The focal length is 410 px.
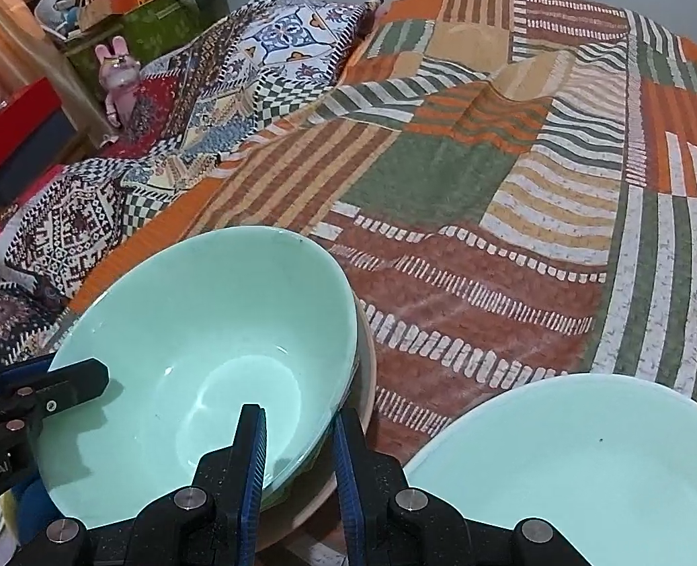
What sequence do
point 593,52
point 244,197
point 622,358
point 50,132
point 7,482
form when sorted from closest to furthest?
point 7,482
point 622,358
point 244,197
point 593,52
point 50,132

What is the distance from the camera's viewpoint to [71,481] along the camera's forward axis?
12.0 centimetres

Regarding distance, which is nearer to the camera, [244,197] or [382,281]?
[382,281]

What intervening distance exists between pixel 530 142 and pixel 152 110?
712mm

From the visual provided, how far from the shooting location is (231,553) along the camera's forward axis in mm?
60

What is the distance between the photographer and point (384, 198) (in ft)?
0.96

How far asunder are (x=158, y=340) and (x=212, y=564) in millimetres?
149

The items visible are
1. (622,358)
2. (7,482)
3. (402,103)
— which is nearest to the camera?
(7,482)

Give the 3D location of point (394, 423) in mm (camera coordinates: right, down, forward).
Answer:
(22, 63, 180)

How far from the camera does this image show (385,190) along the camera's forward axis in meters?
0.30

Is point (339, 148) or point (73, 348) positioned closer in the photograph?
point (73, 348)

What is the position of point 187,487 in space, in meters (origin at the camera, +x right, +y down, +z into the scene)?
(-0.032, 0.041, 0.073)

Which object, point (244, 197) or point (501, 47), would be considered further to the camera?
point (501, 47)

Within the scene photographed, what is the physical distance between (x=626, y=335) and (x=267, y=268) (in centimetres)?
17.5

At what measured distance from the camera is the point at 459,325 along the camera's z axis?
0.672 ft

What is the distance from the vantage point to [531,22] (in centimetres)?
52.2

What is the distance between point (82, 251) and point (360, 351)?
0.59 meters

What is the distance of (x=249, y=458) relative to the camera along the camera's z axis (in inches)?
3.41

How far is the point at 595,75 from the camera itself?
15.11 inches

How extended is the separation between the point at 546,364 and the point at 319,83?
530 mm

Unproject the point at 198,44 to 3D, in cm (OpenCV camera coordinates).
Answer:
(-28.5, -49.6, 70.9)

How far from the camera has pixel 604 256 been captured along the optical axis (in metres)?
0.21

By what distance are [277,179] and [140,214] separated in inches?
11.35
